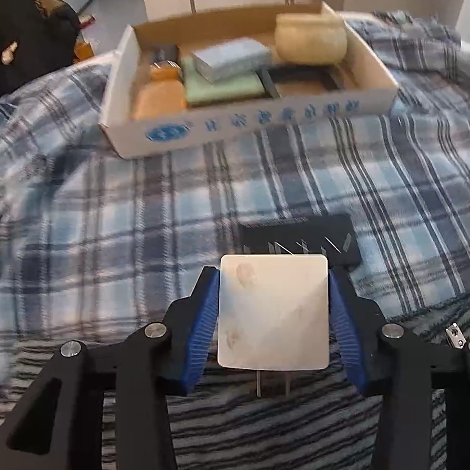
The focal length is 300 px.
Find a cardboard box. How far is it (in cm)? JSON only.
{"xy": [254, 118], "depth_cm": 21.4}
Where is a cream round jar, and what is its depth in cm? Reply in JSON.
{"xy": [310, 36], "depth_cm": 24.3}
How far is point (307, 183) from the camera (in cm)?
21.2
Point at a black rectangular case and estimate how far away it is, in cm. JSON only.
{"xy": [298, 241], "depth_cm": 16.7}
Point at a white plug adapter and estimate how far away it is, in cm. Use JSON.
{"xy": [274, 313], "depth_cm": 11.1}
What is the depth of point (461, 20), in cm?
121.9
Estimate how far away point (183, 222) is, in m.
0.19
